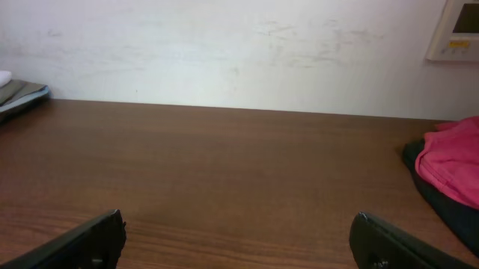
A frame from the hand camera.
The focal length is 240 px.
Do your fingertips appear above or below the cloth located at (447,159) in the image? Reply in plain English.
In the image, the fingertips are below the cloth located at (447,159).
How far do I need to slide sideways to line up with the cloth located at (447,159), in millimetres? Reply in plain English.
The lateral shift required before the jaws line up with the cloth located at (447,159) is 324 mm right.
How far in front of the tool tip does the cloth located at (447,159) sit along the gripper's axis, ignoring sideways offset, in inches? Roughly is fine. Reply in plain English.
Along the gripper's pointing direction, the cloth located at (447,159) lies ahead of the fingertips by 10 in.
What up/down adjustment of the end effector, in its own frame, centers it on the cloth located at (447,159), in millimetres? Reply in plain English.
For the arm to point straight at the cloth located at (447,159), its up/down shift in gripper coordinates is 120 mm down.
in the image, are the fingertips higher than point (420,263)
Yes.
